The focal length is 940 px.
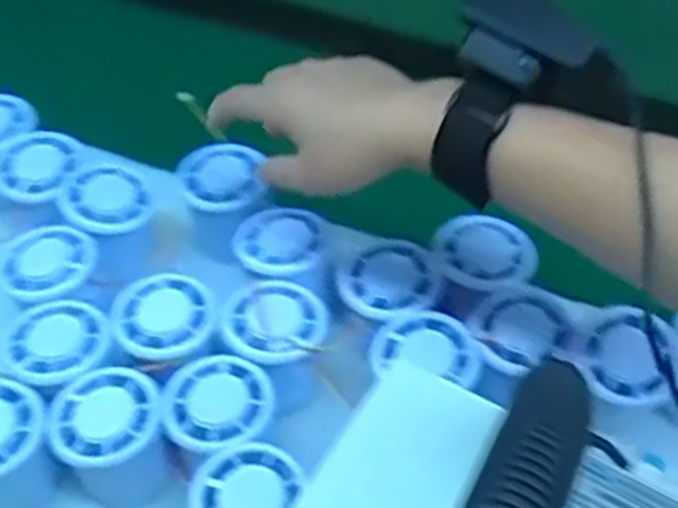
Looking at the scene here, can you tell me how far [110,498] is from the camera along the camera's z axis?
1.688 ft

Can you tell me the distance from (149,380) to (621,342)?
0.826 ft

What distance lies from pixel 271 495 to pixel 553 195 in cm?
20.0

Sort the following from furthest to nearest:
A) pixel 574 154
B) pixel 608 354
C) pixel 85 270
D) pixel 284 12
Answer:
pixel 284 12
pixel 85 270
pixel 608 354
pixel 574 154

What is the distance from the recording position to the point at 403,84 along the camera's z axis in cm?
44.7

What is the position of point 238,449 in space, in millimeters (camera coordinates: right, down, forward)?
(-50, 97, 470)

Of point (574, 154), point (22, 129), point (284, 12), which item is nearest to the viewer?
point (574, 154)

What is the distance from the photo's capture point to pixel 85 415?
48.6cm

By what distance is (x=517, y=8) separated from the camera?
1.279 ft

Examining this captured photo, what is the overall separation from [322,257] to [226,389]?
9.9 centimetres

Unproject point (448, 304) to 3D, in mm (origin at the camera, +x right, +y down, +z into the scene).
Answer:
(62, 29, 528)

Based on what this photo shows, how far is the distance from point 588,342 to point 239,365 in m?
0.188

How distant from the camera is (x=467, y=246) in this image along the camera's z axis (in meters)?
0.549

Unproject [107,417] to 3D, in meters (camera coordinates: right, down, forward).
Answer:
(-0.117, 0.083, 0.485)

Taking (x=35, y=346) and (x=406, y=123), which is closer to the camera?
(x=406, y=123)

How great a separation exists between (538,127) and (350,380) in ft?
0.705

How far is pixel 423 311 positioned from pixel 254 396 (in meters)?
0.104

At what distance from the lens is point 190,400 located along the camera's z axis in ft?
1.608

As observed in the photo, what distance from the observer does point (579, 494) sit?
1.311 feet

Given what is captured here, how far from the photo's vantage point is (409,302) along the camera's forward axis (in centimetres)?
52.8

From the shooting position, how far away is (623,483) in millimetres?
403

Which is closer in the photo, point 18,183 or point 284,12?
point 18,183

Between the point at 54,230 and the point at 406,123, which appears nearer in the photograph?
the point at 406,123
